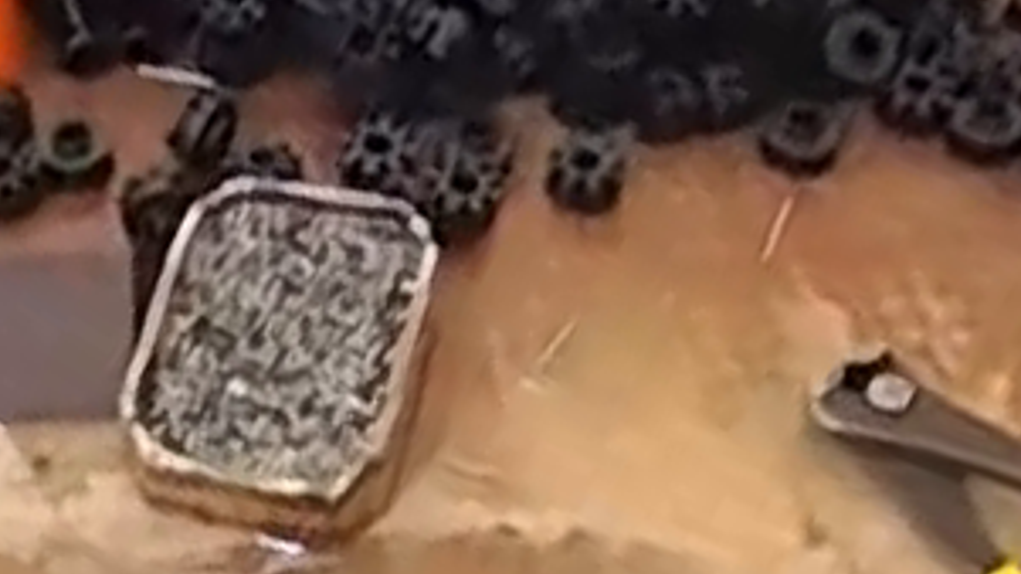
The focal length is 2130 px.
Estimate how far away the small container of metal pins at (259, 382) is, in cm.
48.6
